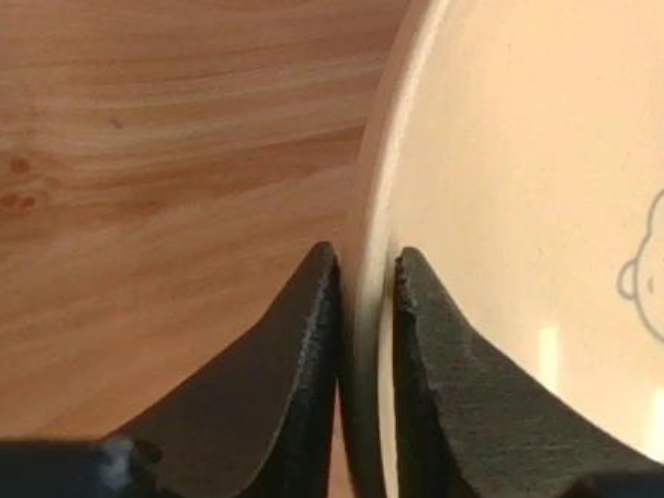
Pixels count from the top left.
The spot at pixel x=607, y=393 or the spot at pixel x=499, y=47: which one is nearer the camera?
the spot at pixel x=499, y=47
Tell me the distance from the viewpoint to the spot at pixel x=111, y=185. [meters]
0.311 m
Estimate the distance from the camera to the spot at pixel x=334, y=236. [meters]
0.351 m
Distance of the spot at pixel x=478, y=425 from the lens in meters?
0.084 m
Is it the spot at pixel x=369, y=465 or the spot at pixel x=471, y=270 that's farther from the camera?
the spot at pixel x=471, y=270
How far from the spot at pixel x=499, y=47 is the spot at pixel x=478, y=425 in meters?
0.090 m
